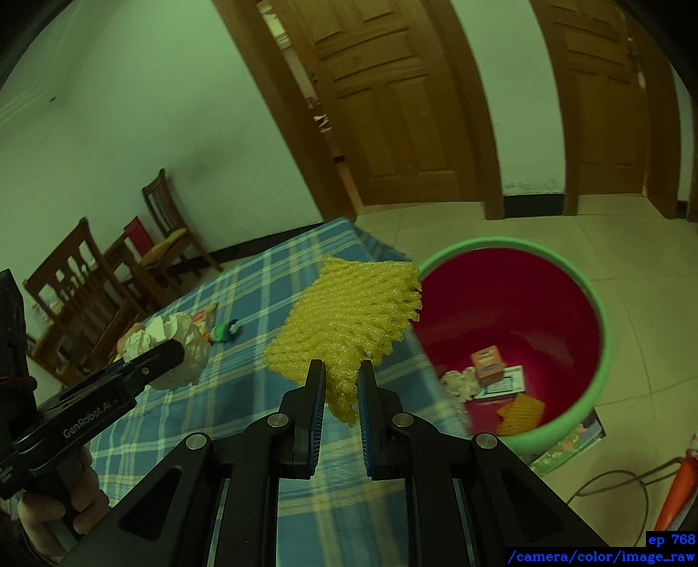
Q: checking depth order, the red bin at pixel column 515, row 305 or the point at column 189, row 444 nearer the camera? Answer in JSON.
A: {"answer": "point at column 189, row 444"}
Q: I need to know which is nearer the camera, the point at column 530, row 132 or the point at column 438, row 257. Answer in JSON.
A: {"answer": "point at column 438, row 257"}
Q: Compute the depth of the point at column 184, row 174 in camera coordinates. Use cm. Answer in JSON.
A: {"answer_cm": 145.6}
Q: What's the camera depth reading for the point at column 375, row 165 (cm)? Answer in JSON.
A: {"answer_cm": 148.9}
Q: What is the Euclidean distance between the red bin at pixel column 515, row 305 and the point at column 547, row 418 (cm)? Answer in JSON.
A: {"answer_cm": 18.0}
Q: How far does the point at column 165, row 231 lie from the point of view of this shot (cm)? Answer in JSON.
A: {"answer_cm": 174.3}
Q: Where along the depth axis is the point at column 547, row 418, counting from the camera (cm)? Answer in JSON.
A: {"answer_cm": 28.1}
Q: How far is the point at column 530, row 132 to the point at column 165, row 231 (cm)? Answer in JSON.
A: {"answer_cm": 242.2}
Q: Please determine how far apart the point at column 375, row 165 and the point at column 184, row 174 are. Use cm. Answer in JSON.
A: {"answer_cm": 127.1}
